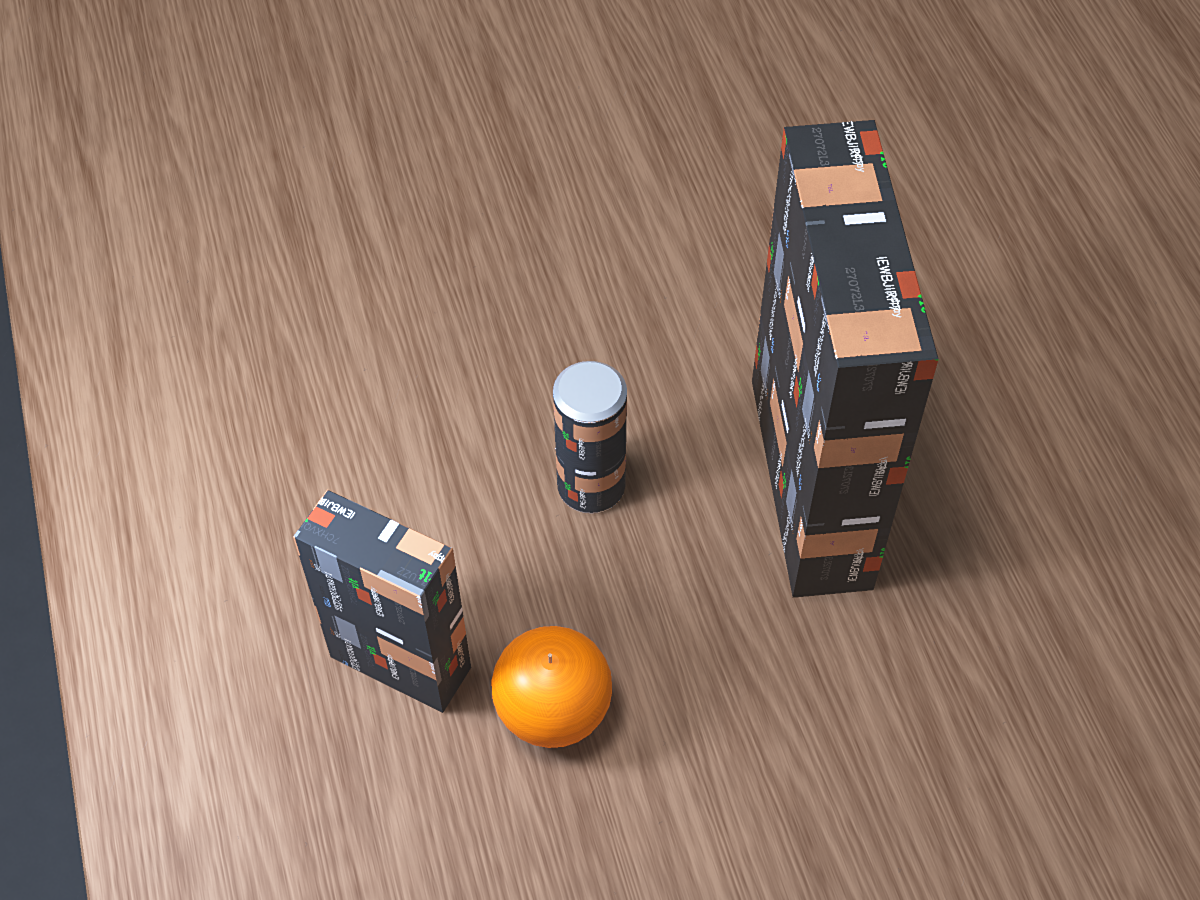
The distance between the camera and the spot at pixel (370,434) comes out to 52.3in.
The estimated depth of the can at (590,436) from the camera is 47.0in.
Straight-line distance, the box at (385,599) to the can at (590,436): 8.0in.
